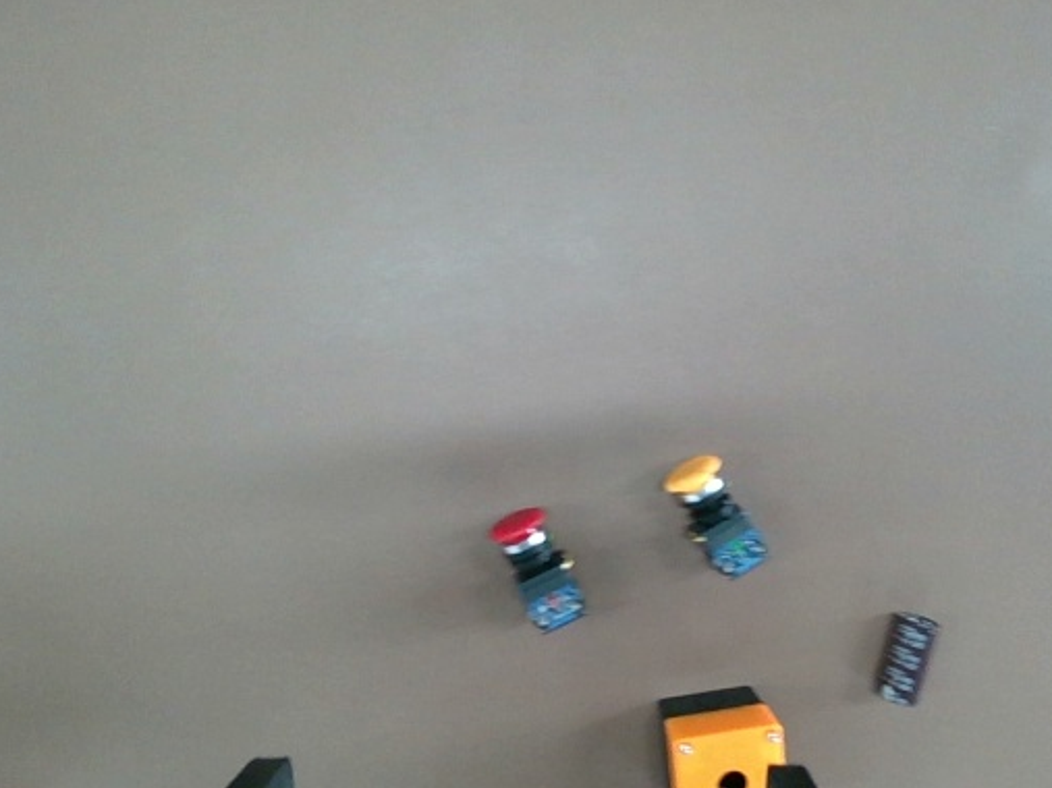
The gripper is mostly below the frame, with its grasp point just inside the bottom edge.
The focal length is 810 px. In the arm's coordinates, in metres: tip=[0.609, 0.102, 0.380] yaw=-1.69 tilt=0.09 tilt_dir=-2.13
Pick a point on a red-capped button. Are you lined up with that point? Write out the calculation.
Red-capped button: pixel (517, 525)
Where the gripper would land: (522, 493)
Offset right in the picture ≈ -0.004 m
Offset up in the picture ≈ -0.018 m
Picture right, in the arm's axes = (cos(yaw), sin(yaw)) = (cos(-1.69), sin(-1.69)) = (-0.119, -0.993)
Picture up, in the arm's axes = (-sin(yaw), cos(yaw)) = (0.993, -0.119)
Move = offset right * picture right + offset up * picture up = -0.004 * (-0.119, -0.993) + (-0.018) * (0.993, -0.119) = (-0.017, 0.006) m
New position = tip + move = (0.609, 0.102) + (-0.017, 0.006) = (0.592, 0.108) m
Distance to move = sqrt((-0.017)^2 + 0.006^2) = 0.018 m
Lined up (within 0.02 m)? 0.018 < 0.02, so yes
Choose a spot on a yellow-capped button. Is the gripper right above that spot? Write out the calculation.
Yellow-capped button: pixel (698, 469)
Where the gripper would land: (522, 493)
Offset right in the picture ≈ 0.116 m
Offset up in the picture ≈ 0.018 m
Picture right, in the arm's axes = (cos(yaw), sin(yaw)) = (cos(-1.69), sin(-1.69)) = (-0.119, -0.993)
Picture up, in the arm's axes = (-sin(yaw), cos(yaw)) = (0.993, -0.119)
Move = offset right * picture right + offset up * picture up = 0.116 * (-0.119, -0.993) + 0.018 * (0.993, -0.119) = (0.004, -0.117) m
New position = tip + move = (0.609, 0.102) + (0.004, -0.117) = (0.613, -0.015) m
Distance to move = sqrt(0.004^2 + (-0.117)^2) = 0.117 m
Lined up (within 0.02 m)? 0.117 >= 0.02, so no
